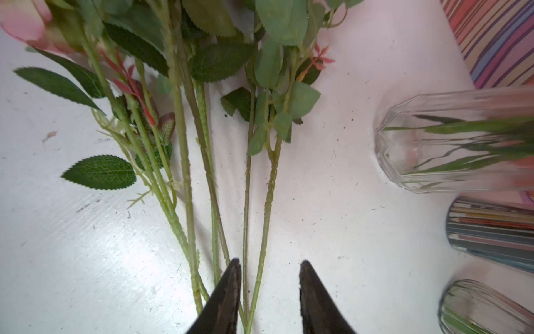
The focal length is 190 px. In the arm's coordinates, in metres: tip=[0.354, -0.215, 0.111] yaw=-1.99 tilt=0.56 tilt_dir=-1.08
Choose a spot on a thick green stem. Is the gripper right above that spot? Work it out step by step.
Thick green stem: at (279, 139)
Spot straight below the gripper: (232, 214)
Error right in the image ≈ 0.029 m
Error up in the image ≈ 0.067 m
Image right, in the arm's axes = (cos(yaw), sin(yaw)) = (cos(-1.99), sin(-1.99)) = (-0.407, -0.913)
Image up, in the arm's axes = (-sin(yaw), cos(yaw)) = (0.913, -0.407)
Move = error right × image right + error up × image up = 0.029 × (-0.407, -0.913) + 0.067 × (0.913, -0.407) = (0.049, -0.054) m
Target = tip + move = (0.354, -0.215) + (0.049, -0.054) = (0.403, -0.269) m
Length of the move = √(0.049² + (-0.054)²) = 0.073 m
Lined up (within 0.02 m)? 0.073 ≥ 0.02, so no
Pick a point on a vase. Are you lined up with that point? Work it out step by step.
Vase: at (455, 142)
Spot straight below the gripper: (232, 214)
Error right in the image ≈ 0.198 m
Error up in the image ≈ 0.067 m
Image right, in the arm's axes = (cos(yaw), sin(yaw)) = (cos(-1.99), sin(-1.99)) = (-0.407, -0.913)
Image up, in the arm's axes = (-sin(yaw), cos(yaw)) = (0.913, -0.407)
Move = error right × image right + error up × image up = 0.198 × (-0.407, -0.913) + 0.067 × (0.913, -0.407) = (-0.019, -0.208) m
Target = tip + move = (0.354, -0.215) + (-0.019, -0.208) = (0.335, -0.423) m
Length of the move = √((-0.019)² + (-0.208)²) = 0.209 m
Lined up (within 0.02 m)? 0.209 ≥ 0.02, so no
